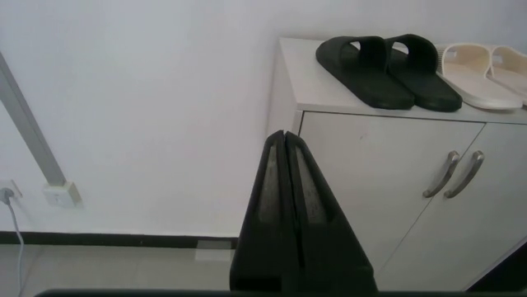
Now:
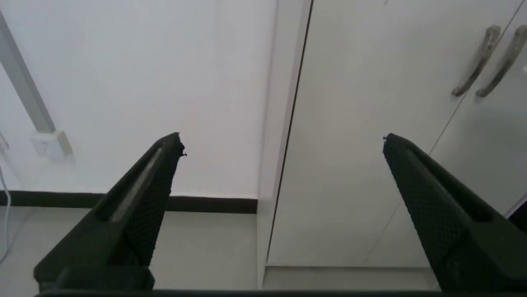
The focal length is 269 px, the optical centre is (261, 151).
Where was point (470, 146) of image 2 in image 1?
[441, 227]
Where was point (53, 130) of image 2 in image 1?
[63, 183]
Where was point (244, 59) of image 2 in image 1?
[242, 127]
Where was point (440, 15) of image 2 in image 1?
[409, 146]
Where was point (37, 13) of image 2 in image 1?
[51, 91]
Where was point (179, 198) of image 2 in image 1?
[180, 236]
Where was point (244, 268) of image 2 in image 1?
out of view
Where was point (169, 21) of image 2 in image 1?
[172, 97]
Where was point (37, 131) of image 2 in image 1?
[49, 184]
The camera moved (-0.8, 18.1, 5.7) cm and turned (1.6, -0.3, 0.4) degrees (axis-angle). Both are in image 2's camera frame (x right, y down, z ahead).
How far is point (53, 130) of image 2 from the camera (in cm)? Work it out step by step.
Same point in image 1: (63, 183)
Lens distortion: small
Corrected for the turn = (63, 183) rotated by (-1.6, 0.3, -0.4) degrees = (65, 192)
Parallax in y = 192 − 130 = 62 px
Pixels from centre = 192 − 151 = 41 px
Depth = (focal length × move down − pixels from centre × move ahead) / parallax = (269 × 18.1 − 41 × 5.7) / 62 = (4868.9 − 233.7) / 62 = 4635.2 / 62 = 74.8 cm
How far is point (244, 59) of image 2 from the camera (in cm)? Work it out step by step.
Same point in image 1: (242, 127)
Lens distortion: small
Corrected for the turn = (242, 127) rotated by (-1.6, 0.3, -0.4) degrees = (243, 135)
Parallax in y = 135 − 59 = 76 px
Pixels from centre = 135 − 151 = -16 px
Depth = (focal length × move down − pixels from centre × move ahead) / parallax = (269 × 18.1 − (-16) × 5.7) / 76 = (4868.9 − (-91.2)) / 76 = 4960.1 / 76 = 65.3 cm
